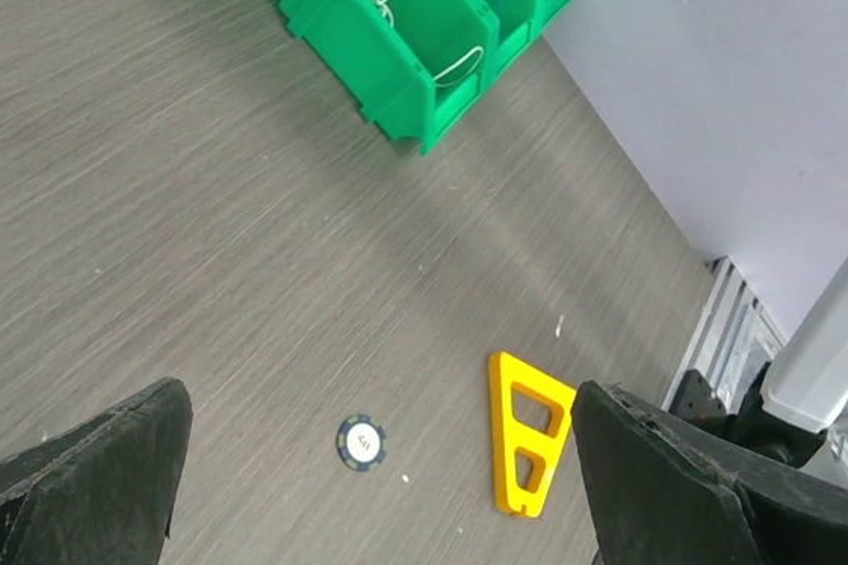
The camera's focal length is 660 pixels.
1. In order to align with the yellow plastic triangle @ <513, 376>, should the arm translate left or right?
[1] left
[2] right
2
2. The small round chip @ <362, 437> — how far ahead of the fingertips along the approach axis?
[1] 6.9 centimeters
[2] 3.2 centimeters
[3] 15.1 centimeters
3
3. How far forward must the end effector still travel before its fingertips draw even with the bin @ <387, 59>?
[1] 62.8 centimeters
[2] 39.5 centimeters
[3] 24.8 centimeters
2
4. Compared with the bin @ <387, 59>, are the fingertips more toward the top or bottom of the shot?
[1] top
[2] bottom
2
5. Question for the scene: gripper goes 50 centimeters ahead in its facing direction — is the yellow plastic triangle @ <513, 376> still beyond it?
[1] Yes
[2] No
2
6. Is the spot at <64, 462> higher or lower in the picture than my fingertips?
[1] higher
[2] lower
2
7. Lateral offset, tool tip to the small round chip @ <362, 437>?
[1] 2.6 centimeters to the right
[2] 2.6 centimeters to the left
2
